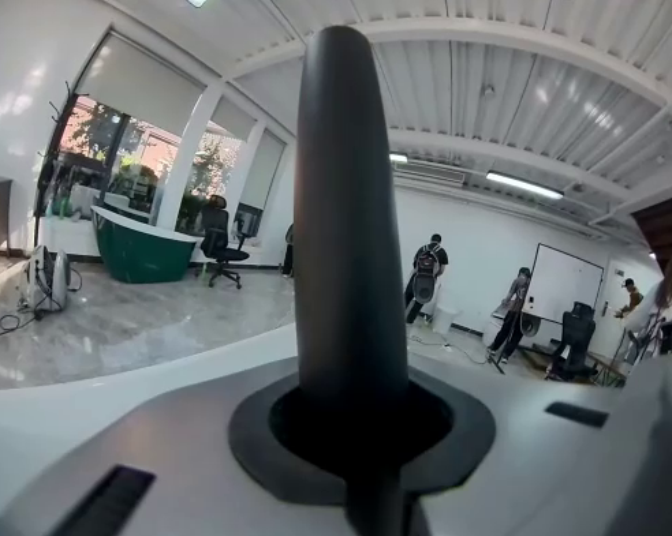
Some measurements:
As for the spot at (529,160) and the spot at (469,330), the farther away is the spot at (469,330).
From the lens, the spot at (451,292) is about 3.6 m away.
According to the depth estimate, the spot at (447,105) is 1.7 m from the camera.
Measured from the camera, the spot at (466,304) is 3.5 m away.
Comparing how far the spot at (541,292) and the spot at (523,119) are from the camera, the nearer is the spot at (523,119).
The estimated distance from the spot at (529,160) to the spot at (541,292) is 1.7 m.
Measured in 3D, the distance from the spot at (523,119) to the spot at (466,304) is 3.2 m.
